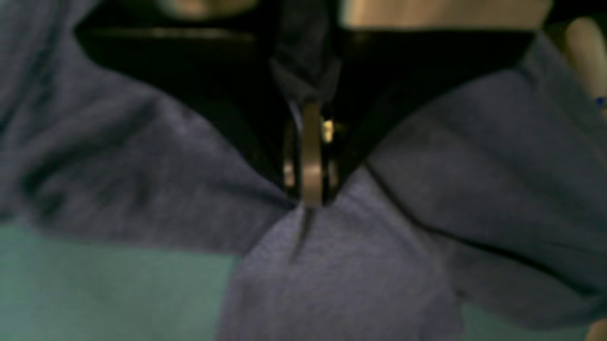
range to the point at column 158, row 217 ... 12 centimeters
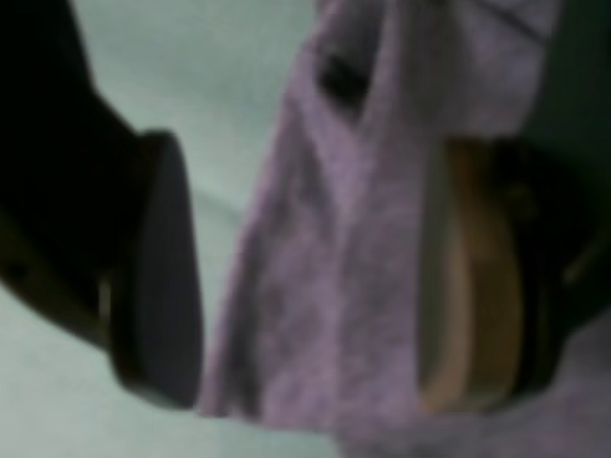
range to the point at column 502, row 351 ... 8 centimeters
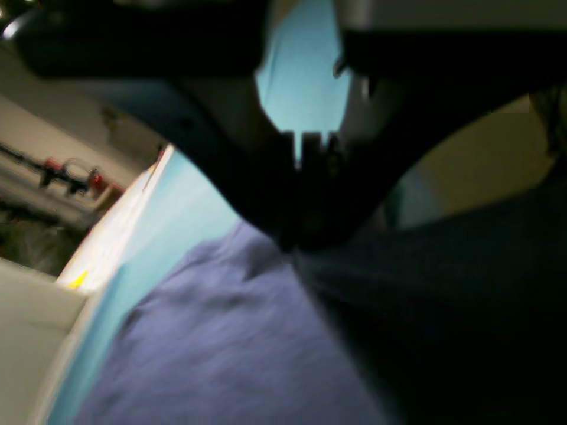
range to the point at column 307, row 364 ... 18 centimeters
